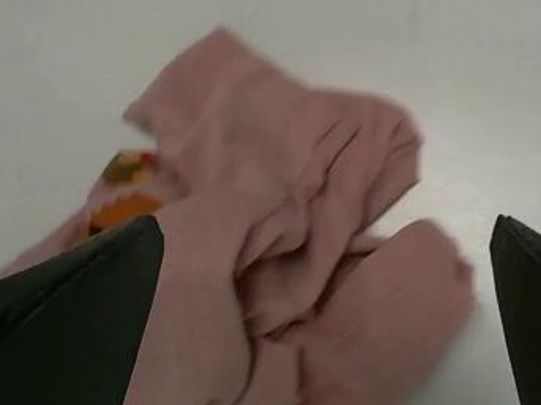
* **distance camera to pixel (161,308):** 12.7 in
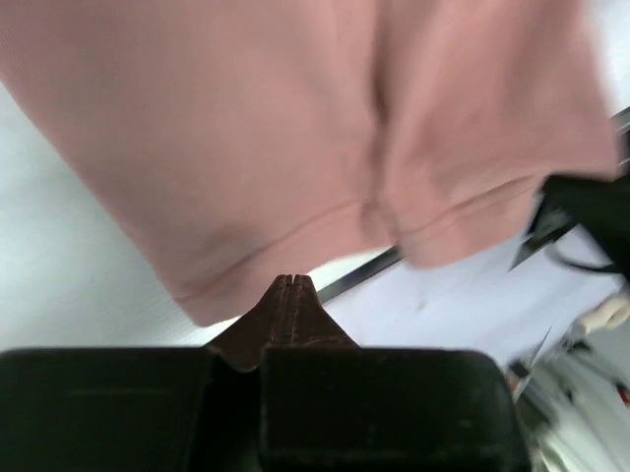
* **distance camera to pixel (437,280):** 13.0 in
